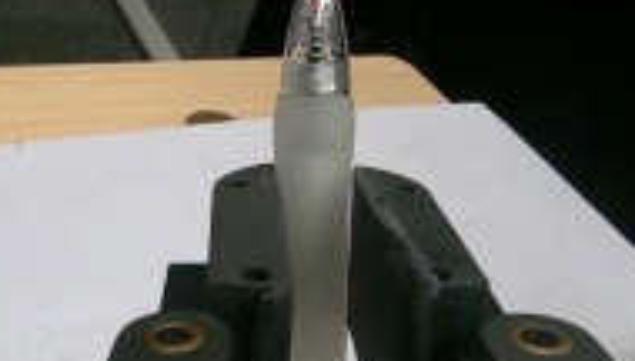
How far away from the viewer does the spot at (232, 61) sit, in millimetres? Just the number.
580

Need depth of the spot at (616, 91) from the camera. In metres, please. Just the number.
0.972

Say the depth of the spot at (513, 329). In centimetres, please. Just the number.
7.6

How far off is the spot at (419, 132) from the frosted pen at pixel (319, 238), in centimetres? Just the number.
46.2

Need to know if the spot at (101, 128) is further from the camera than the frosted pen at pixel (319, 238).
yes

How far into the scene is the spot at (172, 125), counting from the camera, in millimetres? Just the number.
489

